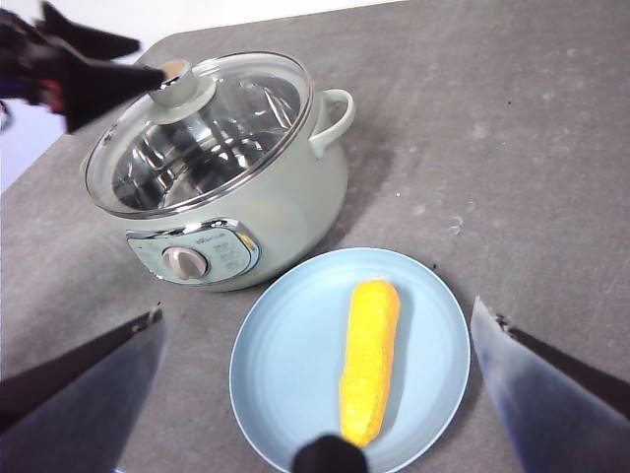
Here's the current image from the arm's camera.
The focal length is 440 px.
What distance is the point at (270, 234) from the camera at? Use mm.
400 mm
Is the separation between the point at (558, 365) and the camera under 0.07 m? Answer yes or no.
No
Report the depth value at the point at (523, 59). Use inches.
22 in
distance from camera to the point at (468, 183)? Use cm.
46 cm
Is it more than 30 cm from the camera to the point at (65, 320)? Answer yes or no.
Yes
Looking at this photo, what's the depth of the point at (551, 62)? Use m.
0.54 m
